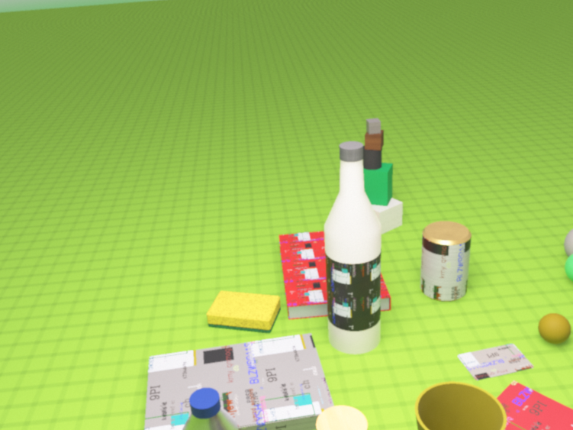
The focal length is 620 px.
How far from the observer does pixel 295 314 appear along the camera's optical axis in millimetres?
962

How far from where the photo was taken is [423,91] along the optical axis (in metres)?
2.049

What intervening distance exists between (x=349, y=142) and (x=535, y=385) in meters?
0.397

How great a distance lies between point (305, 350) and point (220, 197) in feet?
1.994

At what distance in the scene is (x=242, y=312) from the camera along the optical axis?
944mm

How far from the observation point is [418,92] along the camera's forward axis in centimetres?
203.7

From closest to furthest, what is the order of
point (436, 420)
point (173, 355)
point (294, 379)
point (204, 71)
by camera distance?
point (436, 420) < point (294, 379) < point (173, 355) < point (204, 71)

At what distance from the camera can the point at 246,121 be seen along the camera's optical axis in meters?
1.875

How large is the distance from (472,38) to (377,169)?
6.047 feet

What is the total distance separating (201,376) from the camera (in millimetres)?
822

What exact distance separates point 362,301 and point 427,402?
19.8cm

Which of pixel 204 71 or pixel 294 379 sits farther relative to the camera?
pixel 204 71

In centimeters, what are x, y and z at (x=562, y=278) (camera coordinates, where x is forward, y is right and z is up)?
(101.9, 45.4, -10.4)

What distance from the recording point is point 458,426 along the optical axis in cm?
68.9

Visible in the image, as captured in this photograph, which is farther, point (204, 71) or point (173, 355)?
point (204, 71)

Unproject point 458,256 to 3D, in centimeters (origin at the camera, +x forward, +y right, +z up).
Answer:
(94.0, 26.1, -6.3)

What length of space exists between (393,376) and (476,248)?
1.255 ft

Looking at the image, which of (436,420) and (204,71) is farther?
(204,71)

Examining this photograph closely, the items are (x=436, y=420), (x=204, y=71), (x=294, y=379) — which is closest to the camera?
(x=436, y=420)

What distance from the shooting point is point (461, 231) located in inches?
37.59

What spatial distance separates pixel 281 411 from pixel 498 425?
255mm

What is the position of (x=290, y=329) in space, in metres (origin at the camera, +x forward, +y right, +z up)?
(0.941, 0.006, -0.174)

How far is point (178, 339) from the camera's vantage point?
936mm
